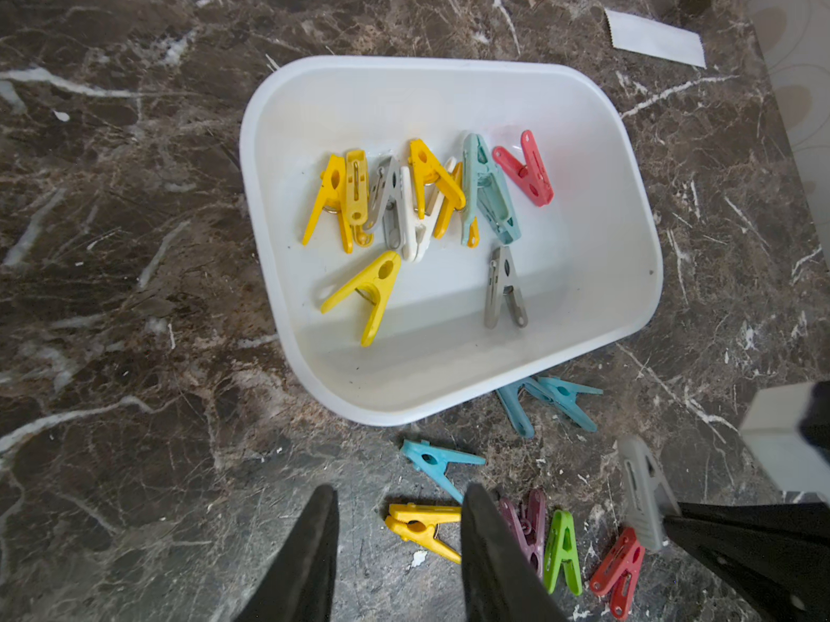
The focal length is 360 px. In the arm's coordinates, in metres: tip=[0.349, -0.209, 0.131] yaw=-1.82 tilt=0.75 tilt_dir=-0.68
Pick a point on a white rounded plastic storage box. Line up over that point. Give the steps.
White rounded plastic storage box: at (604, 294)
Spot straight below the gripper: (322, 440)
Offset right in the image ≈ 0.193 m
Offset up in the image ≈ 0.087 m
Image right, in the arm's axes = (cos(yaw), sin(yaw)) = (cos(-1.82), sin(-1.82)) = (-0.247, -0.969)
Image up, in the arm's axes = (-sin(yaw), cos(yaw)) = (0.969, -0.247)
Move = offset right × image right + offset up × image up = 0.193 × (-0.247, -0.969) + 0.087 × (0.969, -0.247) = (0.037, -0.209) m
New position = tip + move = (0.349, -0.209) + (0.037, -0.209) = (0.386, -0.418) m
Length of the move = √(0.037² + (-0.209)²) = 0.212 m
Lined up already (within 0.02 m)? 0.212 ≥ 0.02, so no
